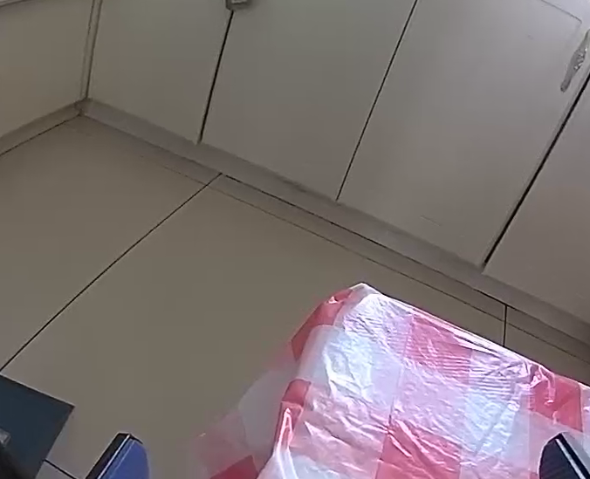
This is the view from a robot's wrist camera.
the surface at <585, 290> distance from lens (mm)	1096
the surface at <235, 33> depth value (mm)	1125
camera-to-surface at <114, 175> distance (mm)	1215
depth to the surface at <163, 54> (mm)	1211
the surface at <511, 52> depth value (mm)	940
the surface at <159, 258> ↔ the surface at <235, 33> distance (mm)	516
the surface at <119, 408> distance from lens (mm)	750
distance camera to the surface at <159, 258> (mm)	1037
